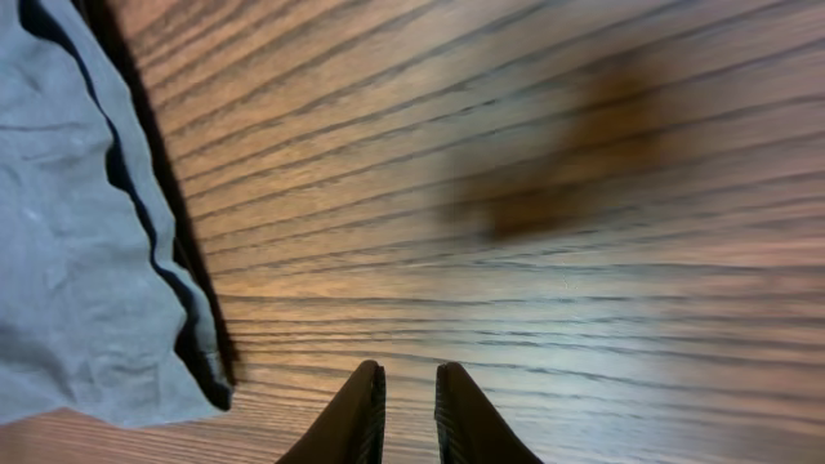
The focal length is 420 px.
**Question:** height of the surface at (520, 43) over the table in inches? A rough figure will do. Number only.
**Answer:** 0

